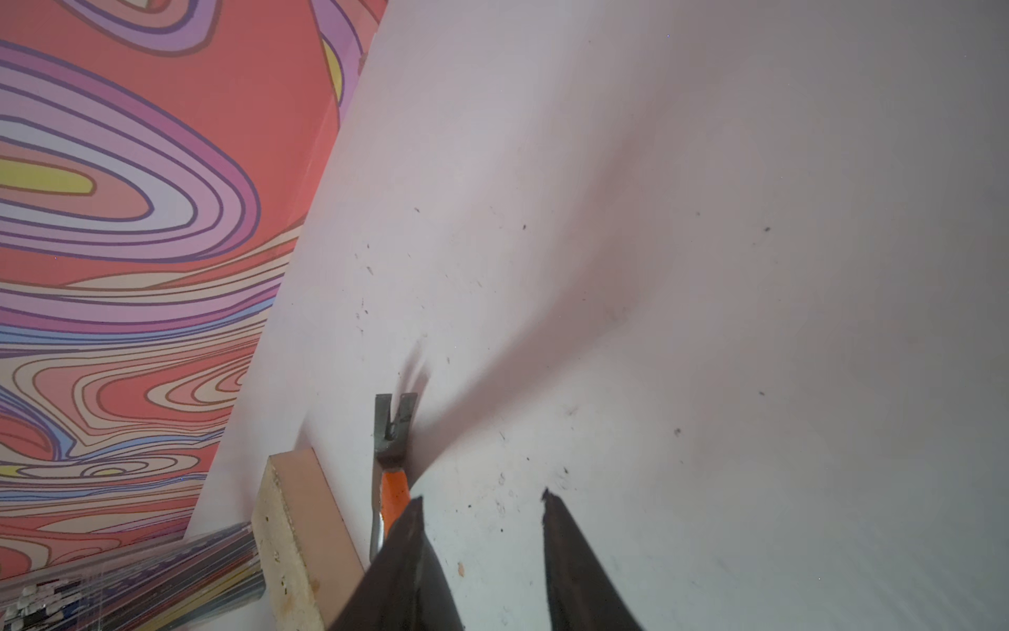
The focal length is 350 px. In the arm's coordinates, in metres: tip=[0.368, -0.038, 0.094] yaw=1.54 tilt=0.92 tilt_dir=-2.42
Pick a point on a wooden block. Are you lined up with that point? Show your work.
Wooden block: pixel (313, 570)
Spot straight below the gripper: (615, 463)
Error right in the image ≈ -0.229 m
Error up in the image ≈ -0.103 m
Image right, in the arm's axes = (cos(yaw), sin(yaw)) = (cos(1.54), sin(1.54)) = (0.031, 1.000)
Image up, in the arm's axes = (-sin(yaw), cos(yaw)) = (-1.000, 0.031)
Move = error right × image right + error up × image up = -0.229 × (0.031, 1.000) + (-0.103) × (-1.000, 0.031) = (0.096, -0.232) m
Goal = tip + move = (0.368, -0.038) + (0.096, -0.232) = (0.464, -0.270) m
Length of the move = √(0.096² + (-0.232)²) = 0.251 m
Lined up (within 0.02 m)? 0.251 ≥ 0.02, so no
